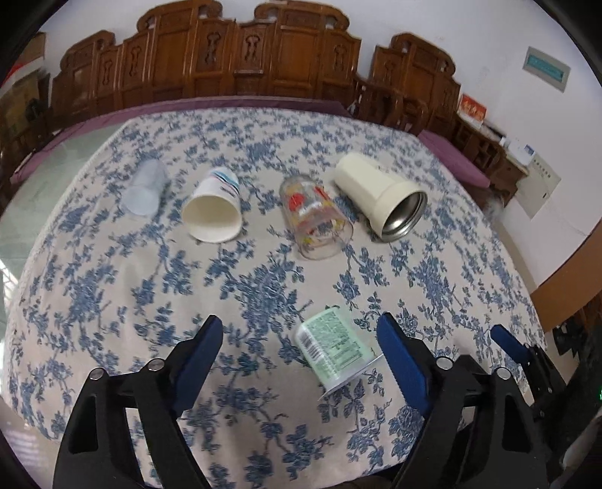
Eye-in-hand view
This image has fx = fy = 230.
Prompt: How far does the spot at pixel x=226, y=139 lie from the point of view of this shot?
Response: approximately 43.5 centimeters

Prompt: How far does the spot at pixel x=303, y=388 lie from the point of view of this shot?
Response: approximately 18.8 centimeters

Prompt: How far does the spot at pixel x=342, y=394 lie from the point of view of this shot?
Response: approximately 18.9 centimeters

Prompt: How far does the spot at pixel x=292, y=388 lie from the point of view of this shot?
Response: approximately 18.7 centimeters

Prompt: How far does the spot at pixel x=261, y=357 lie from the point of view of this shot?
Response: approximately 20.0 centimeters

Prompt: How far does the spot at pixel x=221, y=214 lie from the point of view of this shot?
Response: approximately 24.9 centimeters

